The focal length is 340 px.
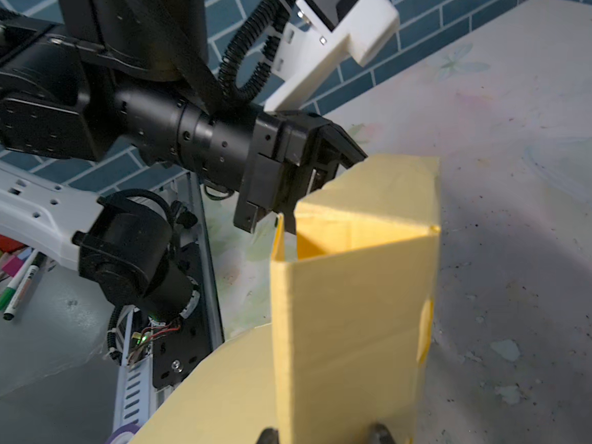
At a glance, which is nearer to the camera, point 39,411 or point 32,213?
point 32,213

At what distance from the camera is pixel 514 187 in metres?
0.383

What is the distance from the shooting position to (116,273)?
34.5 centimetres

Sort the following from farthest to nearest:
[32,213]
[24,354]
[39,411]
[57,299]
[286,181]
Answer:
[57,299]
[24,354]
[39,411]
[32,213]
[286,181]

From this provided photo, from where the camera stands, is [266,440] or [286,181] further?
[286,181]

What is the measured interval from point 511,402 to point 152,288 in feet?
1.197

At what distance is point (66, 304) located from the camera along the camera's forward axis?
22.36 inches

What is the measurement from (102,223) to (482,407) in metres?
0.381

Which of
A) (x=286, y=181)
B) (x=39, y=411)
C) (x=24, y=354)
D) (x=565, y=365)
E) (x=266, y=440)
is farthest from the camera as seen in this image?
(x=24, y=354)

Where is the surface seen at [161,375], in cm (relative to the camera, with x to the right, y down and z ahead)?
(-15.0, 16.3, 39.0)

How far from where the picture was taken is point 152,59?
0.207 meters

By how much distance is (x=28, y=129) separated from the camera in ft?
0.755

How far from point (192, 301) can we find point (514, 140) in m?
0.450

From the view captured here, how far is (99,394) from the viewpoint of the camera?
42.2cm

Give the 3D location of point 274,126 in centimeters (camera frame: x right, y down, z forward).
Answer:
(-1.1, -4.6, 18.9)

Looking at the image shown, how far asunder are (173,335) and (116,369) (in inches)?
3.58

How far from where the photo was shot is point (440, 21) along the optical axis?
67.8cm

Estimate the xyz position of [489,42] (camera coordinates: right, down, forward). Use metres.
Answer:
(0.339, -0.292, 0.602)

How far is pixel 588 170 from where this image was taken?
36.1 centimetres

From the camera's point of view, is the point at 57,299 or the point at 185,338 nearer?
the point at 185,338

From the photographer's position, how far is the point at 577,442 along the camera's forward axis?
22.2cm

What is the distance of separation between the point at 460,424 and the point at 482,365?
51 millimetres

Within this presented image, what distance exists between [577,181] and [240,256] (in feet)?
1.347
